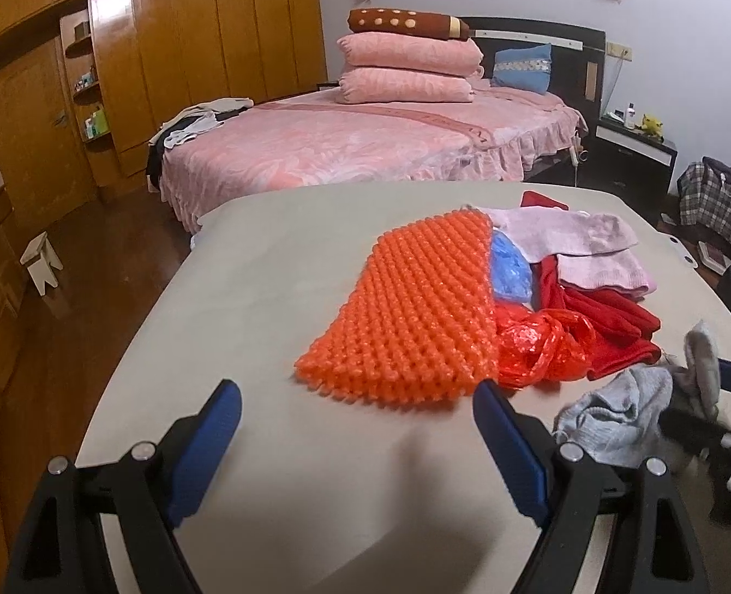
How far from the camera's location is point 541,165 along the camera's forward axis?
1220 mm

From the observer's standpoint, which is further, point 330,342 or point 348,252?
point 348,252

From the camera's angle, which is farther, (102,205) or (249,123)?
(102,205)

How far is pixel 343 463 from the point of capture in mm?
152

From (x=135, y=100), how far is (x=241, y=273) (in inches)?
120.06

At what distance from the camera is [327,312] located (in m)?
0.241

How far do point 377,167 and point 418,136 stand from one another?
0.793 ft

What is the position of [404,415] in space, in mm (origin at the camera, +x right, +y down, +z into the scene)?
(21, 64, 172)

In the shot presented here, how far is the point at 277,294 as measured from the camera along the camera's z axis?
26.0cm

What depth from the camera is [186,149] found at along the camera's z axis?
3.522 ft

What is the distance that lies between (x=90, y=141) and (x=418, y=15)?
9.416ft

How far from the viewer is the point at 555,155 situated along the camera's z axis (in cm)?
129.9

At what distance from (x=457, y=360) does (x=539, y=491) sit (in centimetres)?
8.3

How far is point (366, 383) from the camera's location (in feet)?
0.540

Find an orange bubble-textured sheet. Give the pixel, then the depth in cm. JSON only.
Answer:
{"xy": [410, 310], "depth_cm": 17.9}

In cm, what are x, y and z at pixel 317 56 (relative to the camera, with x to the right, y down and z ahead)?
(-51.4, -265.2, 298.5)

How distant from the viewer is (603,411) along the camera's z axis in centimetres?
14.1

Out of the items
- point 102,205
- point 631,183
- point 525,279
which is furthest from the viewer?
point 102,205
